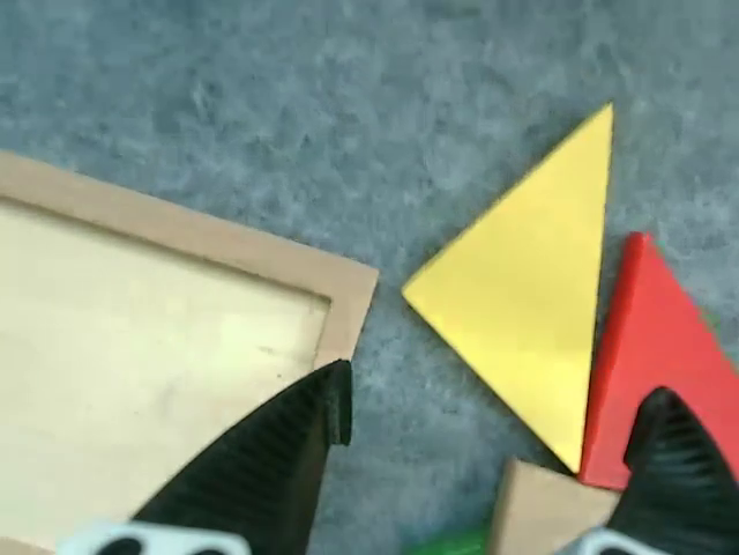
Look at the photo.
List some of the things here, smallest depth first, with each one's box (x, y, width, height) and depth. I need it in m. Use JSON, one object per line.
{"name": "yellow triangle block", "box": [403, 104, 210, 368], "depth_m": 0.134}
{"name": "red triangle block", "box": [578, 234, 161, 255], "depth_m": 0.134}
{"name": "wooden block", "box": [488, 459, 130, 96], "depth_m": 0.140}
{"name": "wooden block", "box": [0, 153, 378, 395], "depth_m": 0.143}

